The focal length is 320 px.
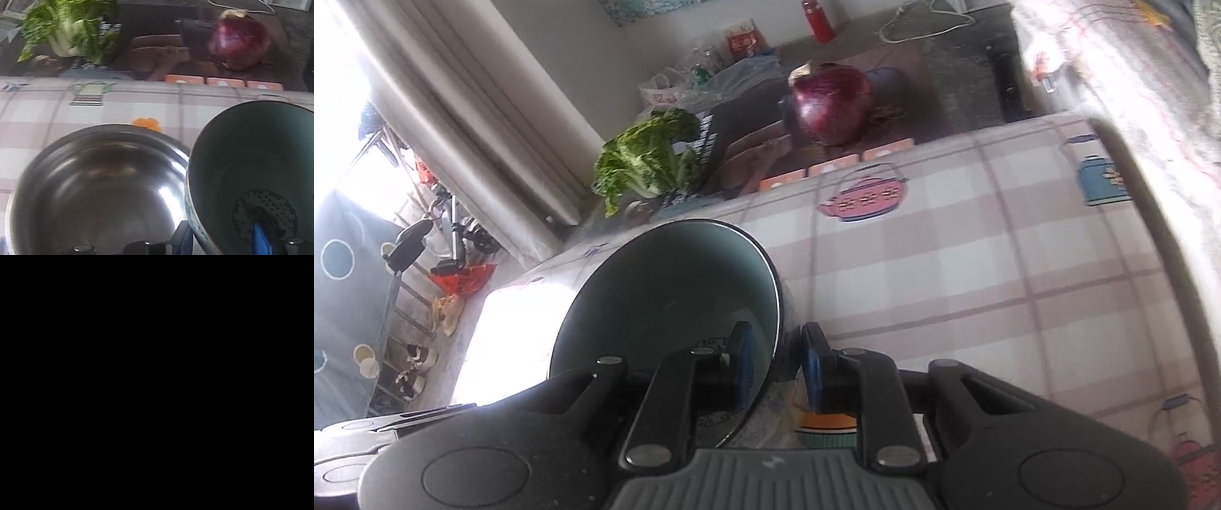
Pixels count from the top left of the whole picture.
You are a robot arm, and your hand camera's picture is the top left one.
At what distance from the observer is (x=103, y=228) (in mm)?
267

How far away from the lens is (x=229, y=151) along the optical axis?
0.19m

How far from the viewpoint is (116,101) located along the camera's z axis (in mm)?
381

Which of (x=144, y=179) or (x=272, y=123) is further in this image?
(x=144, y=179)

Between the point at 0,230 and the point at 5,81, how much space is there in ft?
0.82

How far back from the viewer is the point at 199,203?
5.99 inches

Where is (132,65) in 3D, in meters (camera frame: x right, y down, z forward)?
(-0.042, -0.100, 0.511)

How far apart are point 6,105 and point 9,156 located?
0.08 m

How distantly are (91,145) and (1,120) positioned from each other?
15.6 cm

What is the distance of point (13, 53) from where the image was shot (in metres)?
0.53

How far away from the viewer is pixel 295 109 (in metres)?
0.19

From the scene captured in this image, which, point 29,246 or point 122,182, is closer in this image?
point 29,246

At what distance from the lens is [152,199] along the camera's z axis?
278mm

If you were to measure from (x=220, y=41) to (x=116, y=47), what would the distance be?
0.18 meters

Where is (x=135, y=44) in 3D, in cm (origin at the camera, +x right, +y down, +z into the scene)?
(-4.1, -14.5, 55.0)

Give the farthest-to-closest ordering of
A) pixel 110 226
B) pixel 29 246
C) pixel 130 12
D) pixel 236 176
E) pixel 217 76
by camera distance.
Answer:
pixel 130 12 > pixel 217 76 > pixel 110 226 > pixel 29 246 > pixel 236 176

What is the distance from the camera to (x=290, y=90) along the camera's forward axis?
17.19 inches
